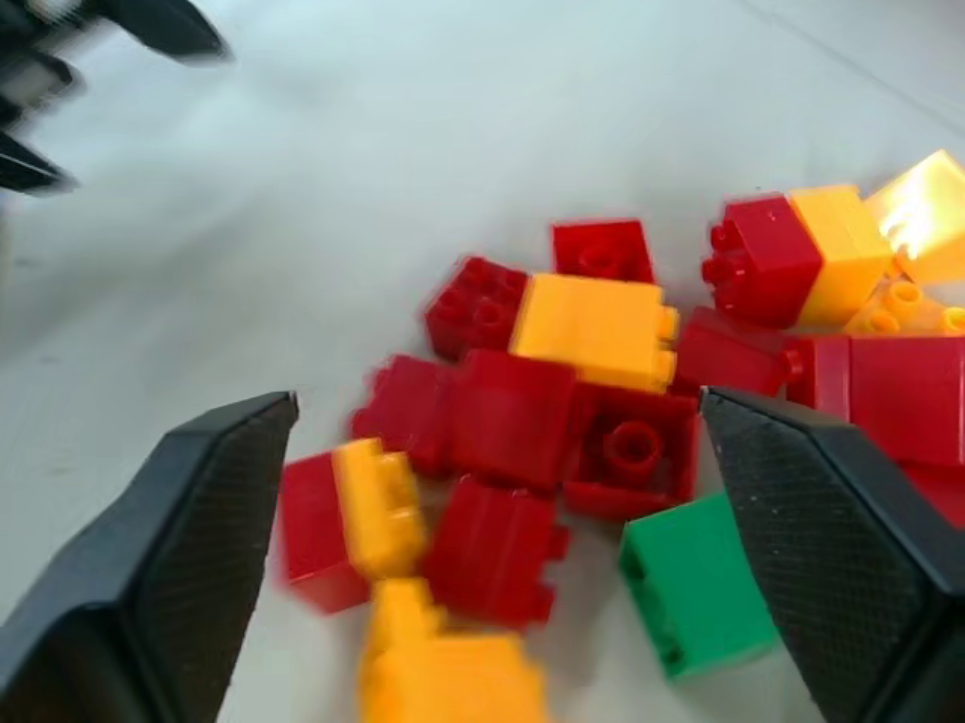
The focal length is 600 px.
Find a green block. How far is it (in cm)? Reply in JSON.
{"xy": [691, 633], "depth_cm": 11.6}
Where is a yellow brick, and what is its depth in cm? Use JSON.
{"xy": [611, 330], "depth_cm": 15.8}
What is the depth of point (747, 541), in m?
0.088
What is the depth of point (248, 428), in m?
0.080
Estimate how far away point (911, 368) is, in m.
0.143
